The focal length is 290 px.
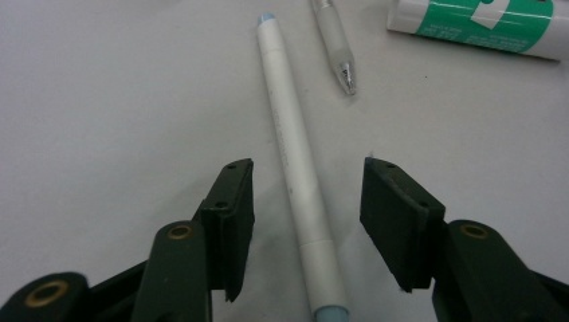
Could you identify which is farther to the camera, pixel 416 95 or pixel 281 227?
pixel 416 95

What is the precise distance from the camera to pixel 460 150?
0.131 m

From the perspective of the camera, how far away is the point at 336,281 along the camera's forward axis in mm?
97

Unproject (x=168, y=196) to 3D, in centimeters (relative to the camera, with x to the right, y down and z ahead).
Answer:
(-4.6, 1.4, 11.6)

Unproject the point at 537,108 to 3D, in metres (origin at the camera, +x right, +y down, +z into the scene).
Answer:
(0.126, -0.026, 0.143)

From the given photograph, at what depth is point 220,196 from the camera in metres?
0.074

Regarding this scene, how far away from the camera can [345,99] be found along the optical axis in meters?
0.141

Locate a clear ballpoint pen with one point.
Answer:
(336, 40)

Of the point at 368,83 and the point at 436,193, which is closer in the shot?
the point at 436,193

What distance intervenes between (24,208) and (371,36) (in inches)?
7.07

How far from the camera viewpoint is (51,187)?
11.6cm

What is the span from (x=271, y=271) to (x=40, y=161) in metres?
0.106

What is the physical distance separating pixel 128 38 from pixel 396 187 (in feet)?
0.508

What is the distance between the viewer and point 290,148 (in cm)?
11.9

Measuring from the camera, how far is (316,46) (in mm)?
156

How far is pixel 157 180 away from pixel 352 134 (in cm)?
8.6

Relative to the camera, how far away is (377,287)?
0.342 feet

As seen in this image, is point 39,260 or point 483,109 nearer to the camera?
point 39,260
